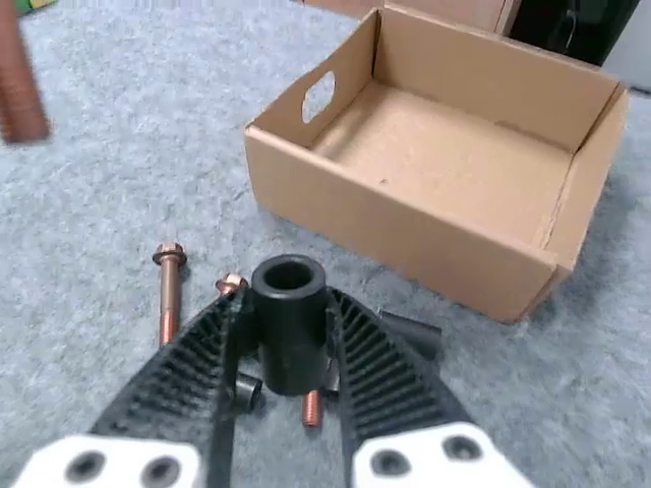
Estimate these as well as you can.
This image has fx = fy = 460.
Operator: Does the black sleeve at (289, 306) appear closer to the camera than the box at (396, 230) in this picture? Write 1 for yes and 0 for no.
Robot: 1
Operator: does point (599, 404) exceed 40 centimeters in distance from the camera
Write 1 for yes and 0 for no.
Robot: 0
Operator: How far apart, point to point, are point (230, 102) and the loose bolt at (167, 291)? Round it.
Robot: roughly 19 centimeters
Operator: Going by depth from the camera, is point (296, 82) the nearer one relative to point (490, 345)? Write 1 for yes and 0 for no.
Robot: 0
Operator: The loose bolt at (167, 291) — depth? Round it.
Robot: roughly 28 centimeters
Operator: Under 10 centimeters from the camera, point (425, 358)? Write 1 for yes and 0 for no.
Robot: 0
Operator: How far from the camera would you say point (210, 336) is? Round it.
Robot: roughly 11 centimeters
